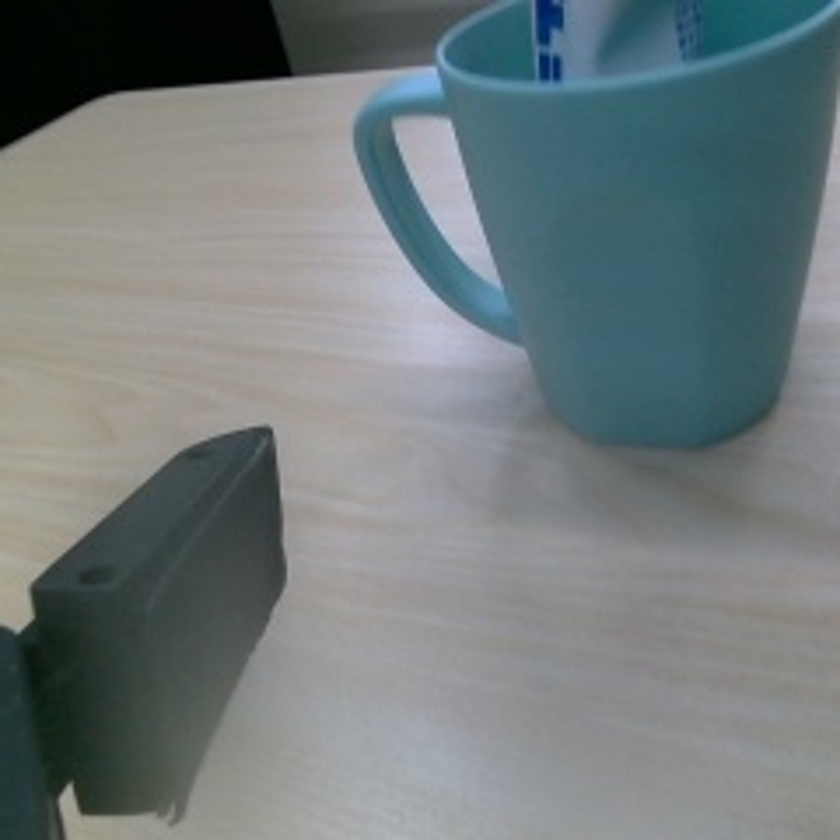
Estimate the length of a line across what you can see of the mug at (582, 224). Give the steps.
True span: about 11.1 cm
Edge pixels: (386, 224), (817, 224)
Span in pixels = 817 - 386 = 431 px
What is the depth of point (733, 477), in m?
0.192
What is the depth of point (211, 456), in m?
0.089
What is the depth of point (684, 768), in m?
0.142
